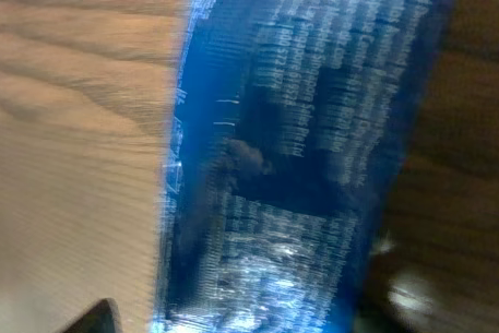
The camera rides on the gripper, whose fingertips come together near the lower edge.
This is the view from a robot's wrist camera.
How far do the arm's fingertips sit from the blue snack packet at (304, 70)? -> 6.7 centimeters.
